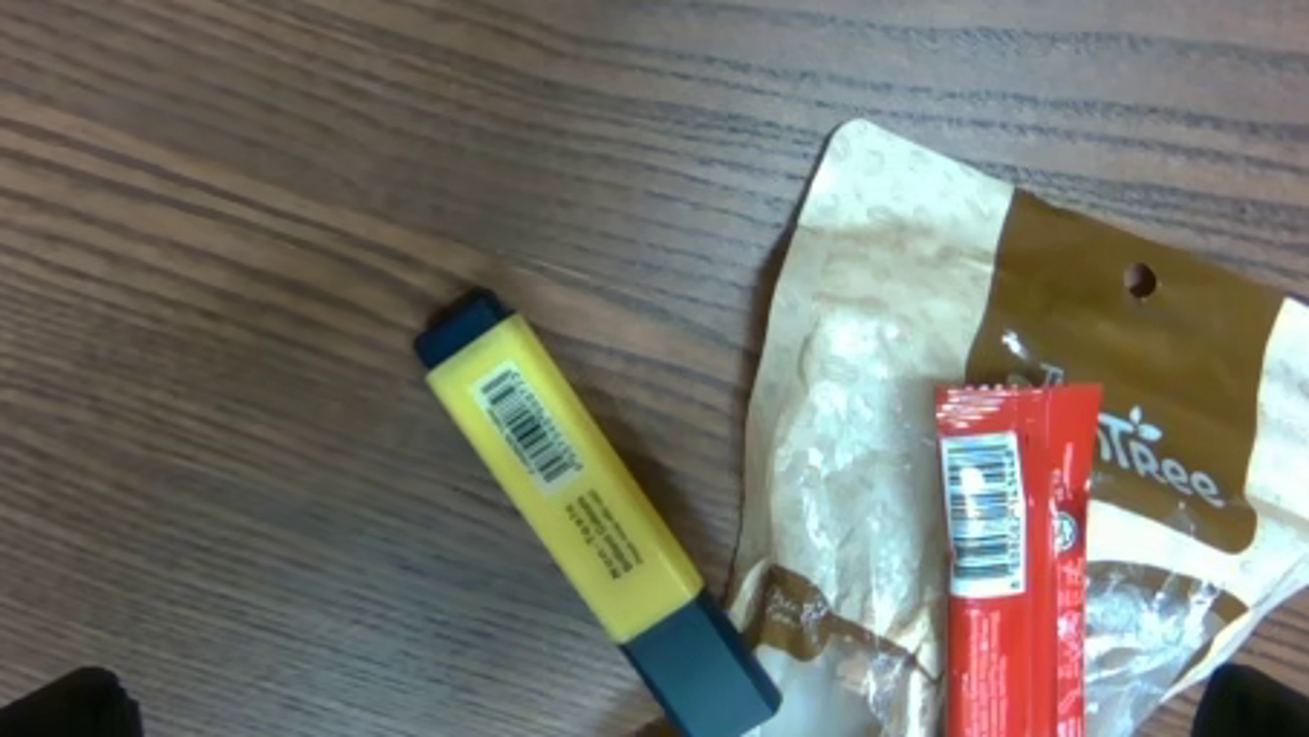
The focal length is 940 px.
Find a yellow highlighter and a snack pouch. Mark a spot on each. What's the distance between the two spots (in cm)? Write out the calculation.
Yellow highlighter: at (504, 391), depth ≈ 20.4 cm
Snack pouch: at (955, 284), depth ≈ 20.2 cm
Gap across the image ≈ 10.0 cm
Depth gap = 20.4 − 20.2 = 0.2 cm
Distance = √(gap across the image² + depth gap²) = √(10.0² + 0.2²) = 10.0 cm
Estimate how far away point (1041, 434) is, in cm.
18.6
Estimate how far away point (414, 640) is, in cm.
23.3
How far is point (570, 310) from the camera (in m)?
0.22
